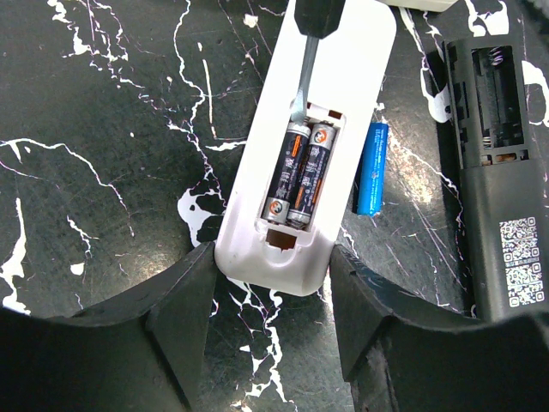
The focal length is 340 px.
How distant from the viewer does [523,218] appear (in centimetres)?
15.5

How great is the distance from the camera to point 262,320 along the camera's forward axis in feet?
0.513

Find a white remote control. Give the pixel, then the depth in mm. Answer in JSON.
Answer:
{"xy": [343, 51], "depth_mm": 137}

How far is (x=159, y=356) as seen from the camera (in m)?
0.076

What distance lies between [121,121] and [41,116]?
33 mm

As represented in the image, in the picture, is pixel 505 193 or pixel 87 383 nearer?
pixel 87 383

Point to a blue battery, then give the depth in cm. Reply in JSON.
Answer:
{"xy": [371, 167], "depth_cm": 15.2}

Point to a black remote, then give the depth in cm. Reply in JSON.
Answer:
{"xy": [497, 197], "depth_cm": 15.4}

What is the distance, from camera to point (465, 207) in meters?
0.160

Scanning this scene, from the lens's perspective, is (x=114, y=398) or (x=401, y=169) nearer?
(x=114, y=398)

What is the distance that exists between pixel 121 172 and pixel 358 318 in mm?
116

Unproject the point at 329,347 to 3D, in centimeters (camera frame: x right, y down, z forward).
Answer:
(2.6, 6.6, 16.0)

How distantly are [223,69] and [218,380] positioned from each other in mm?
144

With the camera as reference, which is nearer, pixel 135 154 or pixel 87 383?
pixel 87 383

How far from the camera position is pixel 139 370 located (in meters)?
0.065

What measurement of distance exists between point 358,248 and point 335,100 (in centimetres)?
6.9

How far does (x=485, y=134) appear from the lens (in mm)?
157

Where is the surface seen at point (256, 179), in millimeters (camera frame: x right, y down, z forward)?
(-8, -12, 138)

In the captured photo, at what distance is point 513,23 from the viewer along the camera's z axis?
0.552 ft

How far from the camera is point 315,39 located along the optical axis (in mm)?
105
